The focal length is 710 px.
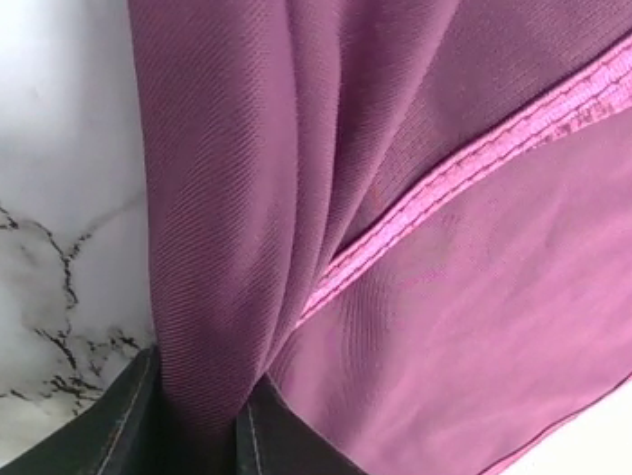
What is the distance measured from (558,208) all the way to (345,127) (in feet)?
0.25

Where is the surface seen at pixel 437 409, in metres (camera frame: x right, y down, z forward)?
(0.037, 0.053, 0.220)

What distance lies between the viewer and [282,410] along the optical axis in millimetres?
106

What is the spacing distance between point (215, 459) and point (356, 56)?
0.248 feet

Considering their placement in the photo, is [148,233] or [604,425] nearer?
[148,233]

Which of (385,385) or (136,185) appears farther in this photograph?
(385,385)

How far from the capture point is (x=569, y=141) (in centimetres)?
16.4

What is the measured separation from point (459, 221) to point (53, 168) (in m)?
0.09

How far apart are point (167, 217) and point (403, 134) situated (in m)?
0.05

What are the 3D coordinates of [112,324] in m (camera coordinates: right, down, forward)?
(-0.040, 0.017, 0.134)

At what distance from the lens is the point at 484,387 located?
224mm

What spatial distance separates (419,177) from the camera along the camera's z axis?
0.480ft

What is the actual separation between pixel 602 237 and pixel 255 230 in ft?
0.40

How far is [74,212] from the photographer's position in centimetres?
11.4

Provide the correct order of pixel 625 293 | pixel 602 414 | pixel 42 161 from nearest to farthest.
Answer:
1. pixel 42 161
2. pixel 625 293
3. pixel 602 414

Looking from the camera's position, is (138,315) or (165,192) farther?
(138,315)

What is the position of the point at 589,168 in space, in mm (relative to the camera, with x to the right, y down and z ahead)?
(63, -16, 174)

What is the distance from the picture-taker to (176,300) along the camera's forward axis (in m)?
0.11

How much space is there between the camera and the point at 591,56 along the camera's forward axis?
149mm

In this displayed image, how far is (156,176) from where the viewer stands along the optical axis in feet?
0.36

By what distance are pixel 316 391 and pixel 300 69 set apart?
95 millimetres

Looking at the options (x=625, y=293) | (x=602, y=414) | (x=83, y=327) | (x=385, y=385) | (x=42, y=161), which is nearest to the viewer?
(x=42, y=161)

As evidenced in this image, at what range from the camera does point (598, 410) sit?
0.28 metres
